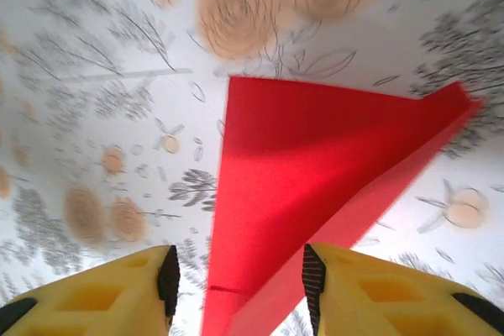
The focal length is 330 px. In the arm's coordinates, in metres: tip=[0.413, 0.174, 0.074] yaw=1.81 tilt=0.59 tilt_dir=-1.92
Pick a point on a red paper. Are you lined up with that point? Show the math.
Red paper: pixel (320, 157)
Spot straight below the gripper: (304, 200)
Error right in the image ≈ 0.008 m
Error up in the image ≈ 0.020 m
Image right, in the arm's axes = (cos(yaw), sin(yaw)) = (cos(1.81), sin(1.81)) = (-0.237, 0.972)
Image up, in the arm's axes = (-sin(yaw), cos(yaw)) = (-0.972, -0.237)
Move = error right × image right + error up × image up = 0.008 × (-0.237, 0.972) + 0.020 × (-0.972, -0.237) = (-0.021, 0.003) m
New position = tip + move = (0.413, 0.174) + (-0.021, 0.003) = (0.392, 0.177) m
Length of the move = √((-0.021)² + 0.003²) = 0.021 m
Lined up (within 0.02 m)? 0.021 ≥ 0.02, so no
